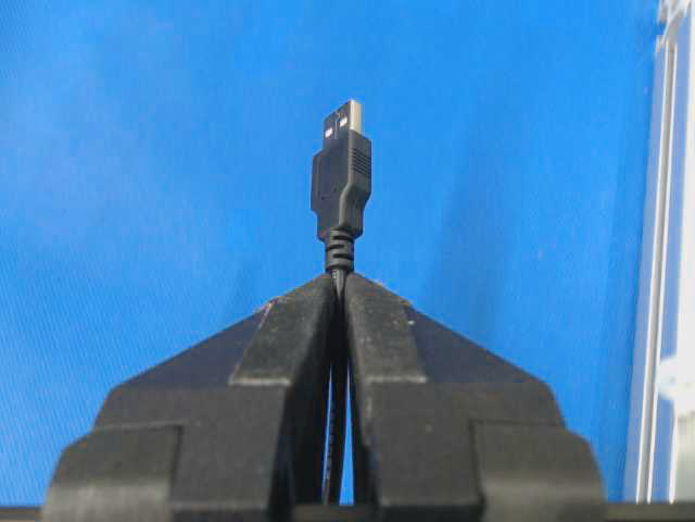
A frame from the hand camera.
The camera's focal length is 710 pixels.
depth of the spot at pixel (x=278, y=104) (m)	0.259
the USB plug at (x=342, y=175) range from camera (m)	0.149
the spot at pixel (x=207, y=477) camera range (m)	0.079
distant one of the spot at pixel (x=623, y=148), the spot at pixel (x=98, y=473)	spot at pixel (x=623, y=148)
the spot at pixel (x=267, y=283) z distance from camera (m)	0.232
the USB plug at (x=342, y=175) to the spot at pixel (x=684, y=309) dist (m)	0.117
